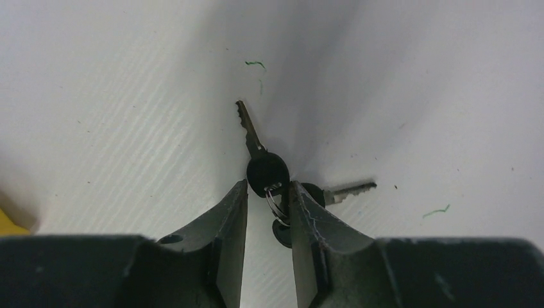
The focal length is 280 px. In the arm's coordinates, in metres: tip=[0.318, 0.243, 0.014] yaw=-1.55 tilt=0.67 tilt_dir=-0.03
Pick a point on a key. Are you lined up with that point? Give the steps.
Key: pixel (260, 154)
Spot straight below the gripper: (267, 183)
Error right in the picture ~ -0.004 m
Error up in the picture ~ 0.016 m
Picture right, in the arm's axes = (cos(yaw), sin(yaw)) = (cos(-1.55), sin(-1.55)) = (0.021, -1.000)
Picture up, in the arm's axes = (-sin(yaw), cos(yaw)) = (1.000, 0.021)
Move = error right * picture right + error up * picture up = -0.004 * (0.021, -1.000) + 0.016 * (1.000, 0.021) = (0.016, 0.004) m
Goal = tip + move = (0.318, 0.243) + (0.016, 0.004) = (0.334, 0.247) m
Length of the move = sqrt(0.016**2 + 0.004**2) = 0.016 m
Lined up (within 0.02 m)? 0.016 < 0.02, so yes
